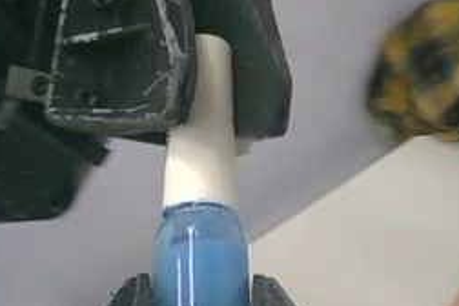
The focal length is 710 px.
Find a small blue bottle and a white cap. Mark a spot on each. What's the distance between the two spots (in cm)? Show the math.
Small blue bottle: pixel (199, 250), depth ~ 13.9 cm
White cap: pixel (203, 153), depth ~ 15.5 cm
Offset across the image ~ 2.0 cm
Depth offset = 15.5 - 13.9 = 1.6 cm
Distance = sqrt(offset across the image**2 + depth offset**2) = sqrt(2.0**2 + 1.6**2) = 2.6 cm
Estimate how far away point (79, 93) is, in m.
0.196
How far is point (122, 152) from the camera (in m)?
0.854
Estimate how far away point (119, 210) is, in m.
0.883
